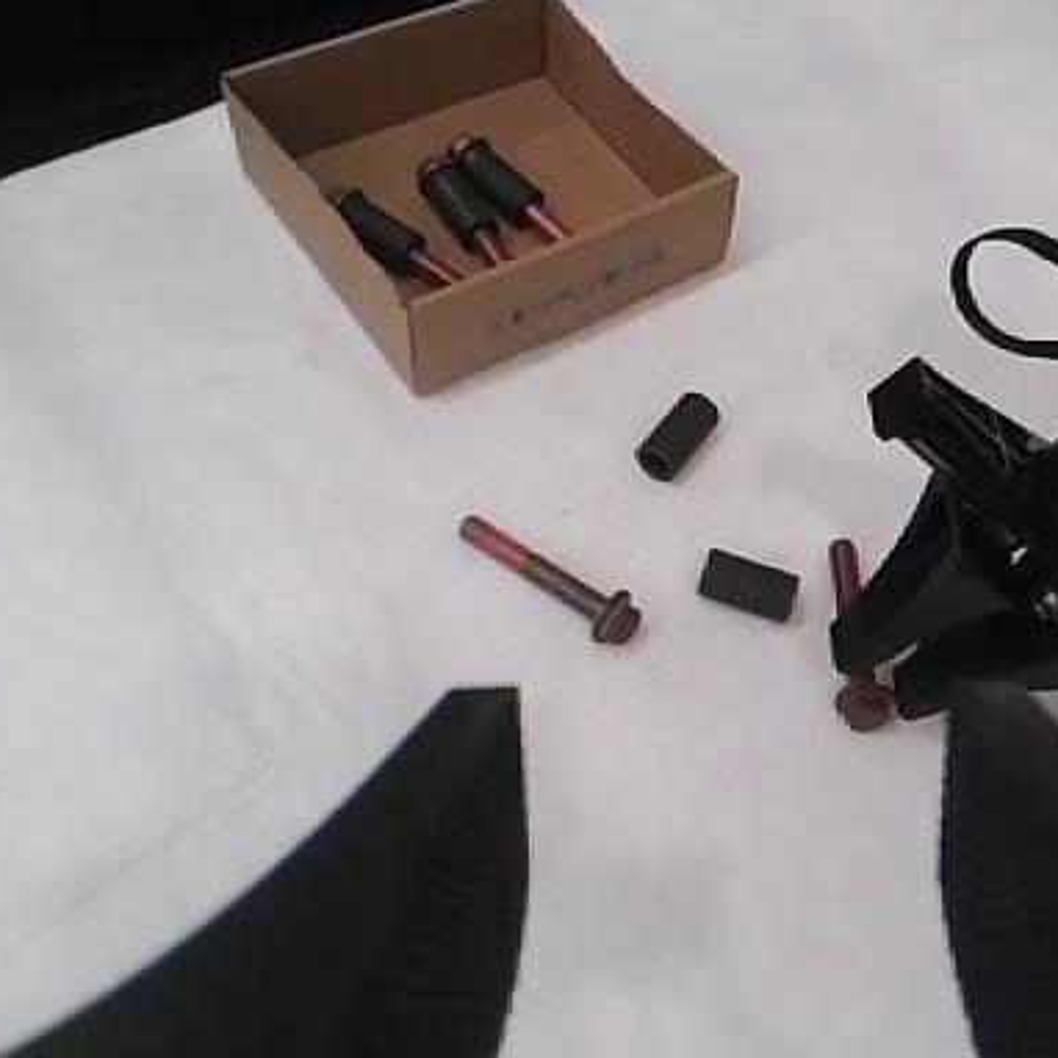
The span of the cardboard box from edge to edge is 16 cm.
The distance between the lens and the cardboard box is 60 cm.
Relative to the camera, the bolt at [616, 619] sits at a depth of 47 cm.
